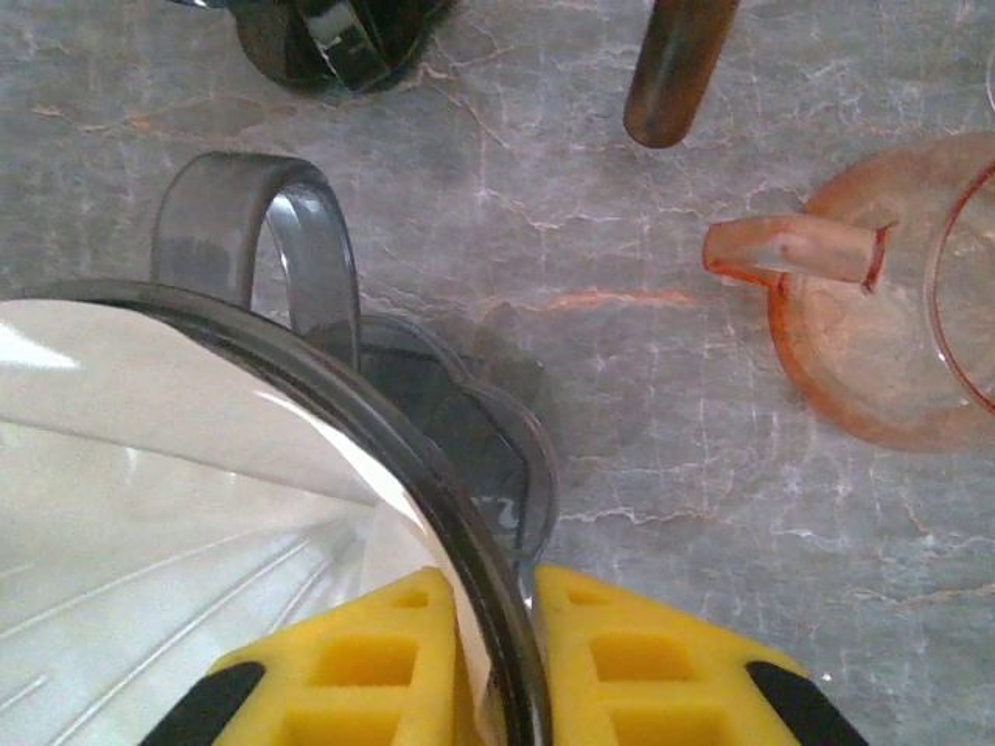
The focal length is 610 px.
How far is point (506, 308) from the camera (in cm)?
23.6
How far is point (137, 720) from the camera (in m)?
0.102
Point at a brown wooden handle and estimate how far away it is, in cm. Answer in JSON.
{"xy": [677, 69], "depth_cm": 16.6}
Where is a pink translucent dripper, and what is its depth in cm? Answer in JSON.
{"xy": [886, 328], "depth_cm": 21.7}
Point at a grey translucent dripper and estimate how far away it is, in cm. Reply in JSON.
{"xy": [232, 174], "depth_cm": 8.5}
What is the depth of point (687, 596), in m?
0.234
